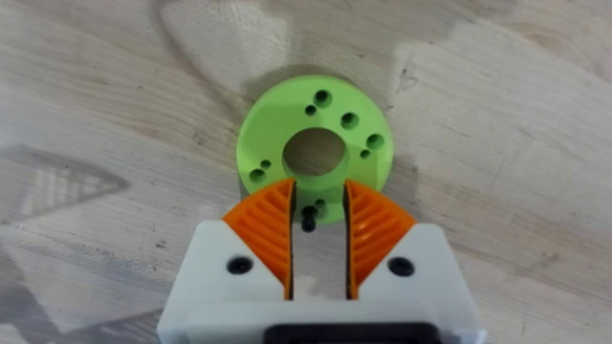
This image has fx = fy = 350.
How far apart, point to point, are the round green holed disc located at [313, 146] and the point at [187, 137]? 7.5 cm
What's the distance from my viewpoint to the round green holed disc located at [313, 146]? 21.7 cm
Judging from the image, how far is the point at [534, 203] from the small black screw located at [310, 222]? 15.3 cm
Report the depth value at the point at [534, 203]. 23.6 cm
Can you tell how far the small black screw located at [310, 222] is from the camera? 21.3 cm
